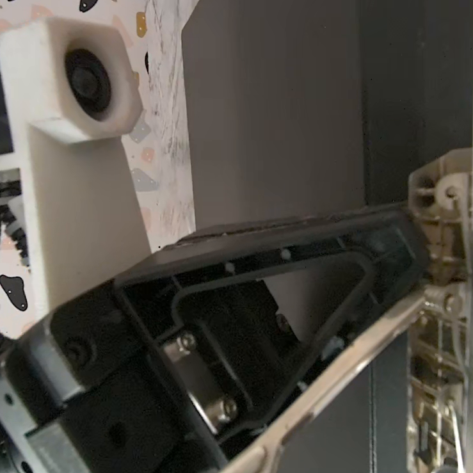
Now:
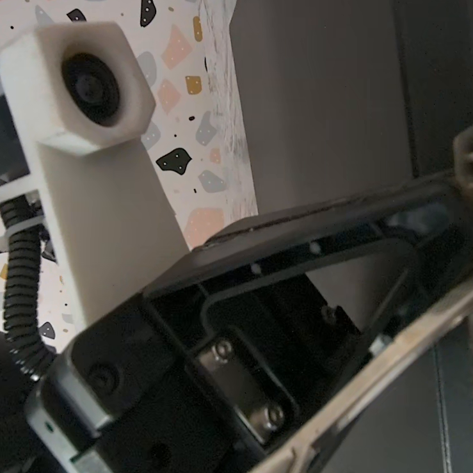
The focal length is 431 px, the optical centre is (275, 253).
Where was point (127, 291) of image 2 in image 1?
[93, 280]
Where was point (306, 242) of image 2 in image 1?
[277, 249]
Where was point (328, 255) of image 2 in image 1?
[295, 261]
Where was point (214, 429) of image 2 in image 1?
[167, 418]
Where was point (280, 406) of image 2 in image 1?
[234, 400]
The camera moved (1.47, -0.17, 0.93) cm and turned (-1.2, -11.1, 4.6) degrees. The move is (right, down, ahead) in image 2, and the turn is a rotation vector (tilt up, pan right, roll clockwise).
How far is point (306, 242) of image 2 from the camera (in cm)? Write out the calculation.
Match in image 1: (277, 249)
Lens distortion: small
With the camera's turn undone = (277, 249) rotated by (1.2, 11.1, -4.6) degrees = (361, 236)
Disparity in x = 361 - 306 = 55 px
Pixels from centre = 361 - 275 = 86 px
Depth = (focal length × move right - pixels from centre × move ahead) / disparity = (431 × 1.47 - 86 × 0.93) / 55 = (633.57 - 79.98) / 55 = 553.59 / 55 = 10.1 cm
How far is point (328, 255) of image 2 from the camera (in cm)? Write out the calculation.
Match in image 1: (295, 261)
Lens distortion: small
With the camera's turn undone = (295, 261) rotated by (1.2, 11.1, -4.6) degrees = (381, 247)
Disparity in x = 381 - 328 = 53 px
Pixels from centre = 381 - 275 = 106 px
Depth = (focal length × move right - pixels from centre × move ahead) / disparity = (431 × 1.47 - 106 × 0.93) / 53 = (633.57 - 98.58) / 53 = 534.99 / 53 = 10.1 cm
